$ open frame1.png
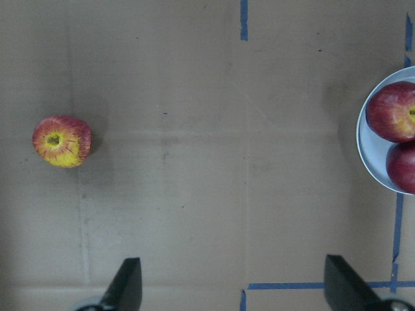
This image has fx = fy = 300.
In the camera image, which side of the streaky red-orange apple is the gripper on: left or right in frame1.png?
Right
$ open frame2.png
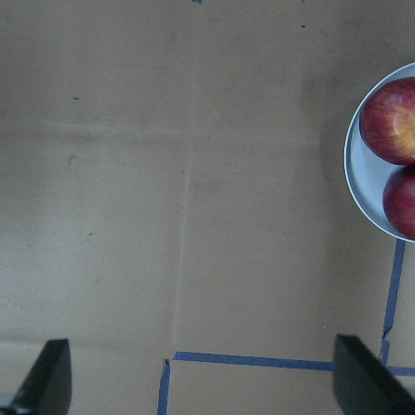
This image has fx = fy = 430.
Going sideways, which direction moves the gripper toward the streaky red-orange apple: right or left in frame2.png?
Right
